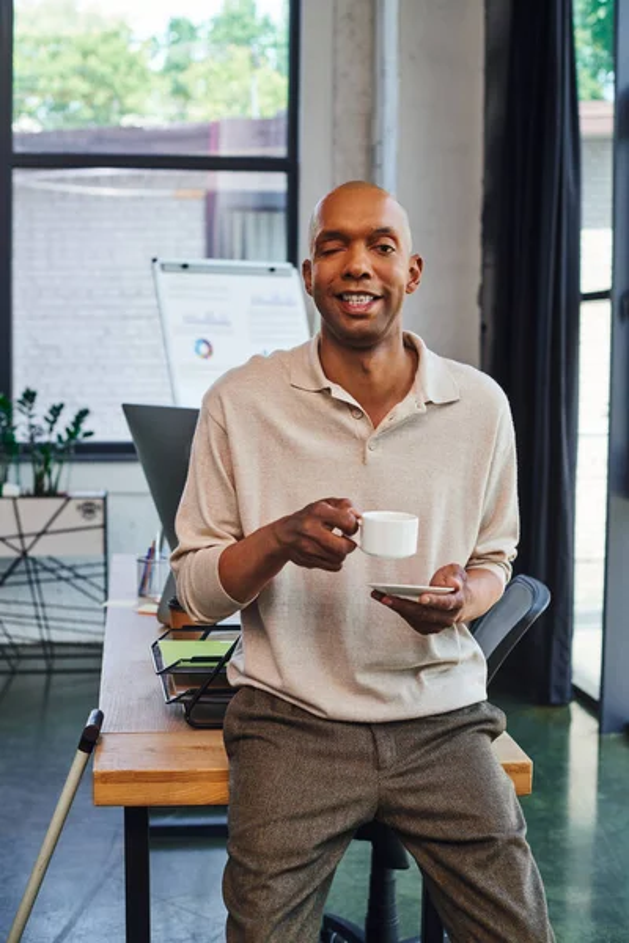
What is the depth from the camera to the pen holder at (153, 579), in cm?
260.0
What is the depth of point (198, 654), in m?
1.869
